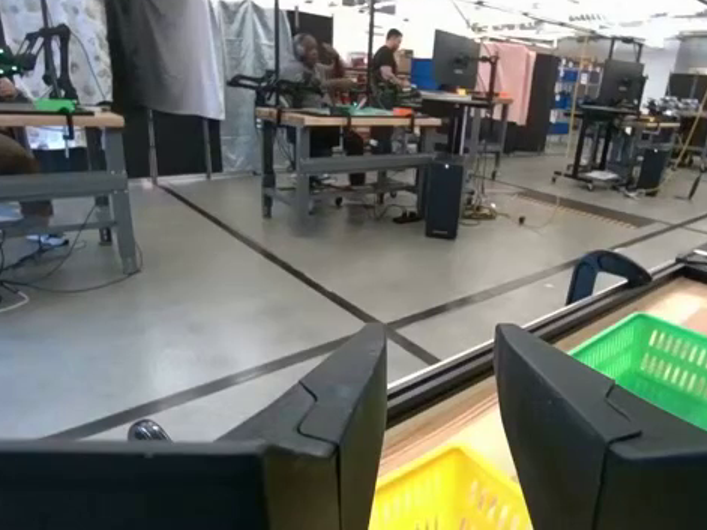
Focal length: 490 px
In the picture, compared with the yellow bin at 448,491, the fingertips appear higher.
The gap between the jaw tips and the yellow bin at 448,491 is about 186 millimeters.
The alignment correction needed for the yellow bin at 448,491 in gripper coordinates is 14 millimeters to the right and 150 millimeters down.
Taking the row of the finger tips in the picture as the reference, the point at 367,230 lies above it.
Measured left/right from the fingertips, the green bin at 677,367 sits 238 millimeters to the right.
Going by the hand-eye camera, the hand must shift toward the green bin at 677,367 down.
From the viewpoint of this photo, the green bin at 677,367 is 437 millimeters away.
